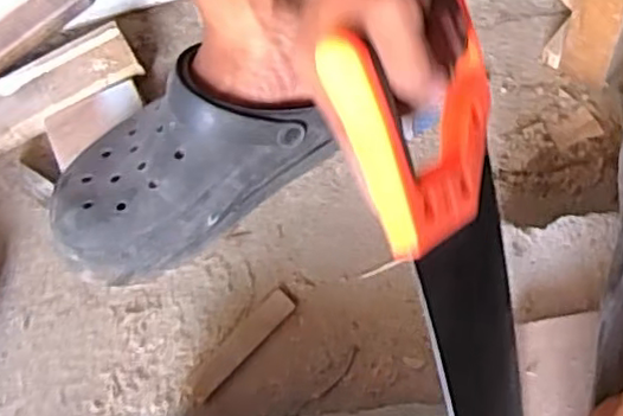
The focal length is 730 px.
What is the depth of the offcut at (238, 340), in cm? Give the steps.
Edges: (290, 293), (191, 396)
Real span: about 10.2 cm
Apparent span = sqrt((290 - 191)^2 + (396 - 293)^2) = 143 px
Distance from the camera = focal length * real span / apparent span = 730 * 10.2 / 143 = 52.1 cm
